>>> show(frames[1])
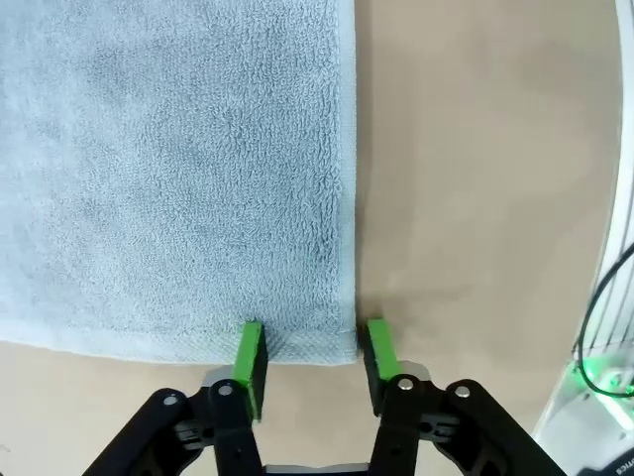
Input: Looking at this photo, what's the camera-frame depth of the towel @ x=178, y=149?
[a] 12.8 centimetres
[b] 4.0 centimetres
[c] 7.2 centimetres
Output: a
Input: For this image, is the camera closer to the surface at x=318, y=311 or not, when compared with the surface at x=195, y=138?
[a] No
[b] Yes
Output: a
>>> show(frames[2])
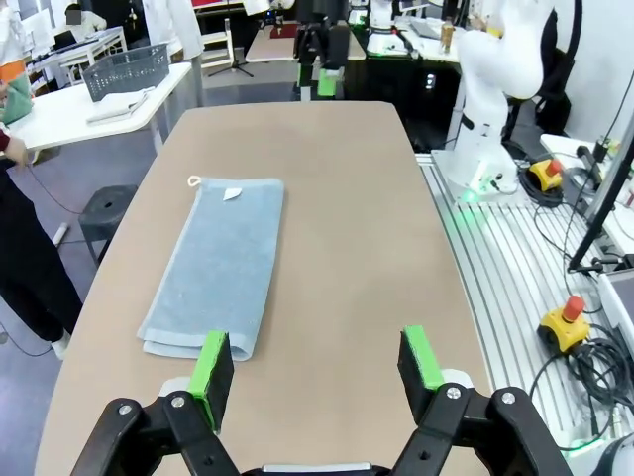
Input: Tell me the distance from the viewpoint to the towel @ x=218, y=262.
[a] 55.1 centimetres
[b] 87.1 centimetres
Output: a
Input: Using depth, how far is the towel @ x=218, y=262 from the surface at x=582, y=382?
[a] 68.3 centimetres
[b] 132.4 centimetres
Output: a
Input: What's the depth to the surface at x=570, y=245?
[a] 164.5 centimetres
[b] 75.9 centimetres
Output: b
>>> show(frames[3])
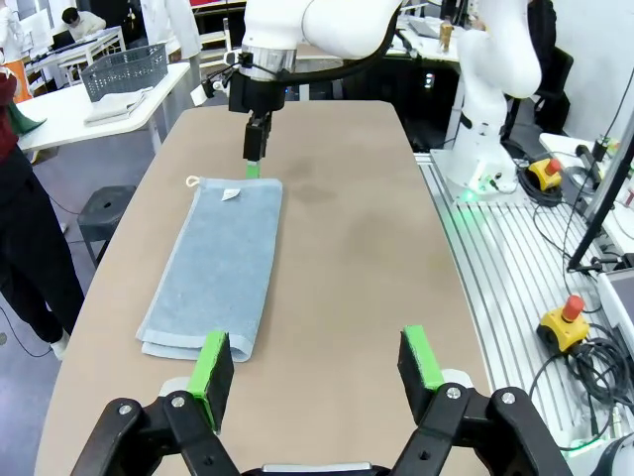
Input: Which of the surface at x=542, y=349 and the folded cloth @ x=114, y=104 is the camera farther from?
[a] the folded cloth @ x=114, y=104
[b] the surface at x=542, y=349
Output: a
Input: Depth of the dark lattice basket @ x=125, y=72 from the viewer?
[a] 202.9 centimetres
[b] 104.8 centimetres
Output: b
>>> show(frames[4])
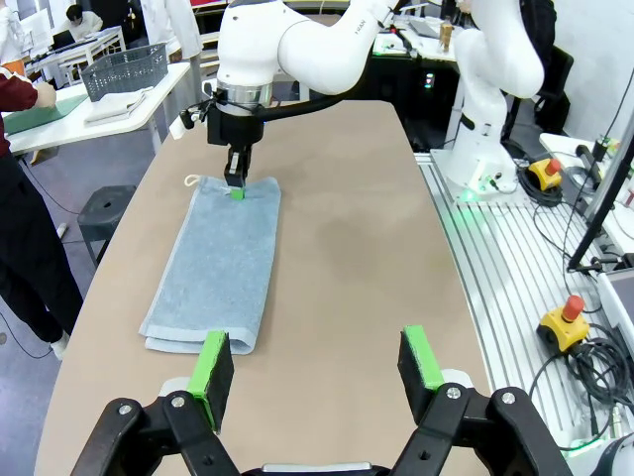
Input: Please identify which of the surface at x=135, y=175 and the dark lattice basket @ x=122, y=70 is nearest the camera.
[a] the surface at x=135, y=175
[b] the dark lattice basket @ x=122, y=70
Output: b
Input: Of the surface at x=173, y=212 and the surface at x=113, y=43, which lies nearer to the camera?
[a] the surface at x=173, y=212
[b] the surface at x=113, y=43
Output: a
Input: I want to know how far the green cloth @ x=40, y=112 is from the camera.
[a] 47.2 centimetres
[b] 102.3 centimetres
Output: b
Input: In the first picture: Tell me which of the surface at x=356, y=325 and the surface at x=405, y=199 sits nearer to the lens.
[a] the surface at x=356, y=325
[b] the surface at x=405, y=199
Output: b
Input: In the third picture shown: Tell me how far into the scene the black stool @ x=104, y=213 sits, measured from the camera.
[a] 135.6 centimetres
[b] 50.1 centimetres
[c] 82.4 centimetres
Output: a
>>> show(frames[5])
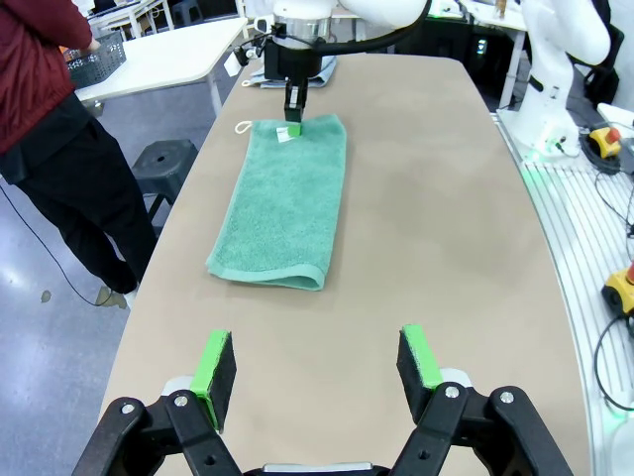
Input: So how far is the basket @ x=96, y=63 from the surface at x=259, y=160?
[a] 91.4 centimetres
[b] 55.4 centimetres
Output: a
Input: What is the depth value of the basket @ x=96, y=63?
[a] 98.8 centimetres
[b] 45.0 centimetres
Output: a
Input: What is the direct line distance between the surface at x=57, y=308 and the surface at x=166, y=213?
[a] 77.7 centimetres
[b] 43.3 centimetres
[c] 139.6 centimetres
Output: a
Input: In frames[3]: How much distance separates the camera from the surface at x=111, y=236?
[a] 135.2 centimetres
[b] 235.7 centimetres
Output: a
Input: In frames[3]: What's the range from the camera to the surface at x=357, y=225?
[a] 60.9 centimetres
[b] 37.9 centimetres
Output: a
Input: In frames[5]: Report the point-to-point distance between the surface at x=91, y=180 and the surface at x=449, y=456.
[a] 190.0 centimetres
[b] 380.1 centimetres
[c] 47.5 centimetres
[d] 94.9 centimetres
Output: d
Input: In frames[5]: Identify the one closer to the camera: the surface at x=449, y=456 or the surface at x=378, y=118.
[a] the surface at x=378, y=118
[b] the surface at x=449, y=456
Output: b
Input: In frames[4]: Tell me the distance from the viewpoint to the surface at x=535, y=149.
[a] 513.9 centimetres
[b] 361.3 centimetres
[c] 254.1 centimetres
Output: c
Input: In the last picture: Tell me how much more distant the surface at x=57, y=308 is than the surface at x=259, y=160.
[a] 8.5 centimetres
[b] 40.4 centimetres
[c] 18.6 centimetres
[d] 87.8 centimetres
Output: d
